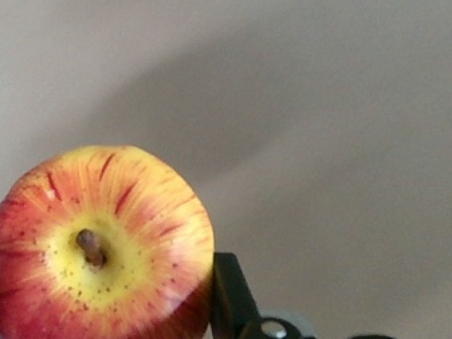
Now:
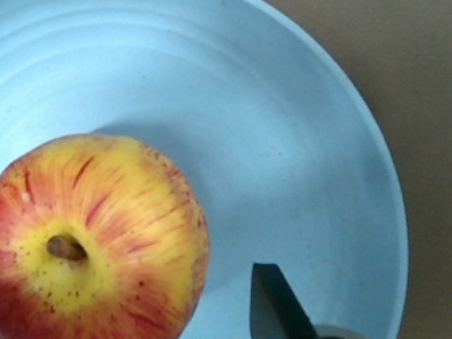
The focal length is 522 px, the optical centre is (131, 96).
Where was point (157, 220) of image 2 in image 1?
moved
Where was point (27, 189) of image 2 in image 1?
moved
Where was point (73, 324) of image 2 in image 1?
moved
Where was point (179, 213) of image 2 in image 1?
moved
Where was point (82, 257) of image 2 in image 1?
moved
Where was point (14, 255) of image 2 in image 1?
moved
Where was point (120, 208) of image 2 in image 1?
moved
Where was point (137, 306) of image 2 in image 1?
moved
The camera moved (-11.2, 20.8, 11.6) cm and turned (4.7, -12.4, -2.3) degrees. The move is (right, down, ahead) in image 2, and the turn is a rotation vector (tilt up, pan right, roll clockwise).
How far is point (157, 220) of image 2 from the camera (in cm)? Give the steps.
In image 1: it moved, so can't triangulate
Estimated depth ≈ 14.1 cm
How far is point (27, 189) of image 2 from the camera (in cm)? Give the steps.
In image 1: it moved, so can't triangulate
Estimated depth ≈ 14.5 cm
